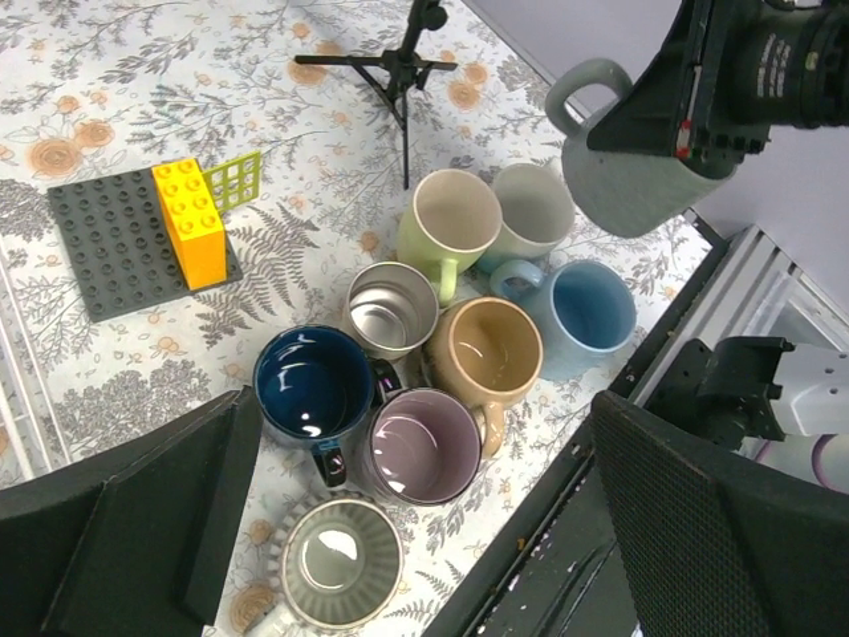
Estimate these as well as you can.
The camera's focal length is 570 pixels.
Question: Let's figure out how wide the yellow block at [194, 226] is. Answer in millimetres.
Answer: 36

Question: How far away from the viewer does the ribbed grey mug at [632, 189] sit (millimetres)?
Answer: 399

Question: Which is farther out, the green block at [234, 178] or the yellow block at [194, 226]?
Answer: green block

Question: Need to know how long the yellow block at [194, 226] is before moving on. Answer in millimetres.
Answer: 106

